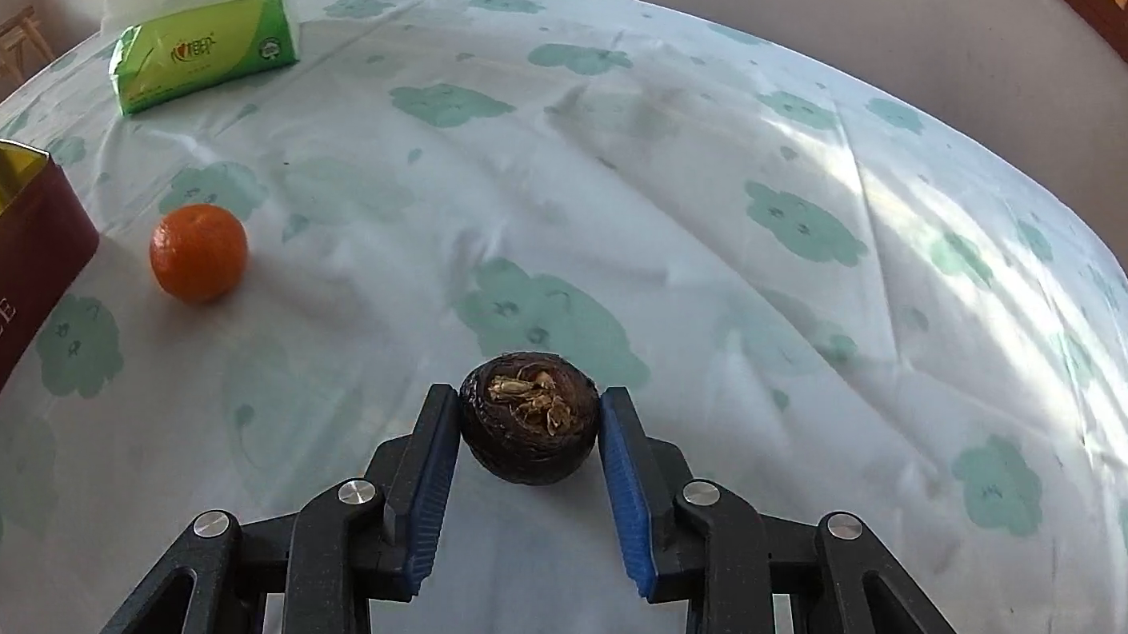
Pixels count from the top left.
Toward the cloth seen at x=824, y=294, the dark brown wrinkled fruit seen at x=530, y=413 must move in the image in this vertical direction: up.
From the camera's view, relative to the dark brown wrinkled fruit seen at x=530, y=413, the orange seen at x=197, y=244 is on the left.
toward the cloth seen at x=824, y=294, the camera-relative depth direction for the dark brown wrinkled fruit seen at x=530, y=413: farther
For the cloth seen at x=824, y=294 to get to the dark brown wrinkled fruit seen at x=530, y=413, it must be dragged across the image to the left.
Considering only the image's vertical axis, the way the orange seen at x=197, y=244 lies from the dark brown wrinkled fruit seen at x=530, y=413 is up.
